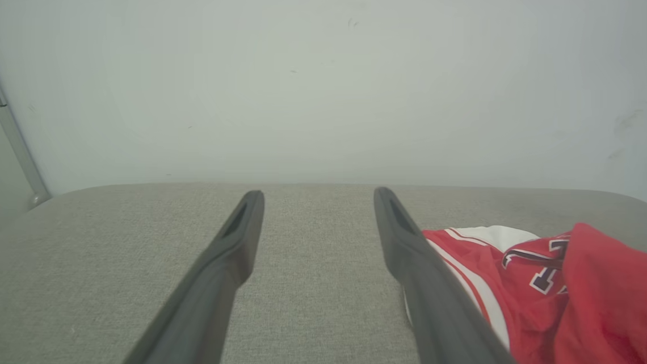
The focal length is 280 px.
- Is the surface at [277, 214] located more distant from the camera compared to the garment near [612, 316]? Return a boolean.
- True
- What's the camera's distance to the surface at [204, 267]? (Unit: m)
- Approximately 0.071 metres.
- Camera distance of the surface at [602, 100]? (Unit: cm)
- Approximately 59.9 centimetres.
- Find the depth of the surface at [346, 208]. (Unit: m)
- Approximately 0.394 metres.
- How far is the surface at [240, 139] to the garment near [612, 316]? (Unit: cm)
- Approximately 57.5 centimetres.
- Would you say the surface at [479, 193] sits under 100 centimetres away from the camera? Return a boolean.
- True
